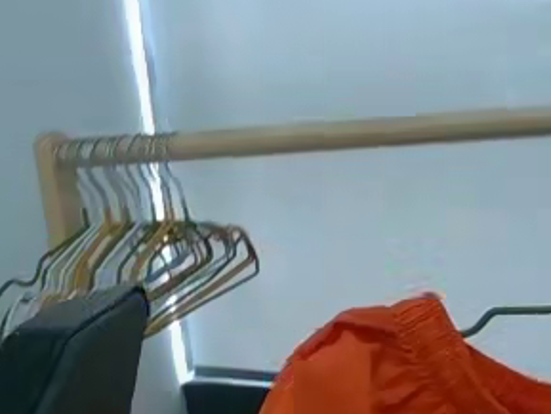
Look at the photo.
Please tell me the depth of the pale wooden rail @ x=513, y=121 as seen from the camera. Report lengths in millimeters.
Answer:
776
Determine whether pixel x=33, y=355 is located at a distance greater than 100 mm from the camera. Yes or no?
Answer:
no
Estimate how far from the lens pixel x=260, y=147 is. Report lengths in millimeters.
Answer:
779
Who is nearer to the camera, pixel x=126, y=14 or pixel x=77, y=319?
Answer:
pixel x=77, y=319
